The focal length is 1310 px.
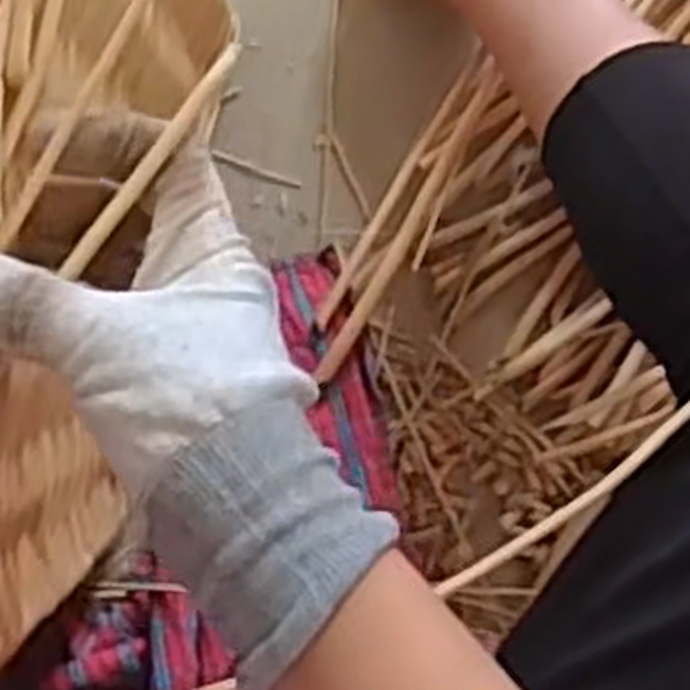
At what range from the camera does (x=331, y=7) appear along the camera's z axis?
77.5 centimetres

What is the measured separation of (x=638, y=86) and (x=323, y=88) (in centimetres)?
24.7

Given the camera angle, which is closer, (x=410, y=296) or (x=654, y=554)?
(x=654, y=554)

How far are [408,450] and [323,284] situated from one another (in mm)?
109

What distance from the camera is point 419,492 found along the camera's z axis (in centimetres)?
77.2

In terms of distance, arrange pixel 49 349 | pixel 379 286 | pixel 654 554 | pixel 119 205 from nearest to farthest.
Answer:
1. pixel 49 349
2. pixel 119 205
3. pixel 654 554
4. pixel 379 286

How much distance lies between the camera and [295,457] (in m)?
0.370

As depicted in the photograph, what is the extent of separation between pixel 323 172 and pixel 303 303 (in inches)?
3.27

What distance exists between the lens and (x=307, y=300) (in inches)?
29.56

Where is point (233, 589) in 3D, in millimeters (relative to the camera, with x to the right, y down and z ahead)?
(-30, 66, 369)

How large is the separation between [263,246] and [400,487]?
0.529 ft

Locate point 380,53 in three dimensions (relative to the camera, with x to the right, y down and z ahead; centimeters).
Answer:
(2.1, -17.3, 77.0)

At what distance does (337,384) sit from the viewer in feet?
2.463

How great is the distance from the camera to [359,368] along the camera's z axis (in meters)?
0.753

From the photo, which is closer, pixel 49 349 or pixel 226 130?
pixel 49 349

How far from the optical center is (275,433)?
14.61 inches

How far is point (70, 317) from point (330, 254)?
1.308ft

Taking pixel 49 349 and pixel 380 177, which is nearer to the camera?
pixel 49 349

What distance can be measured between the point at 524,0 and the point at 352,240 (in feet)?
0.599

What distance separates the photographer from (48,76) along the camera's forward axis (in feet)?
1.368

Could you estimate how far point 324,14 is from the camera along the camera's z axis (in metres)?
0.774

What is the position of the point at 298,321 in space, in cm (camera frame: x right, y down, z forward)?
(-2.6, -1.4, 74.8)

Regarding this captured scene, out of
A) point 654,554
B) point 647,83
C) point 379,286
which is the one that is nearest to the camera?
point 654,554
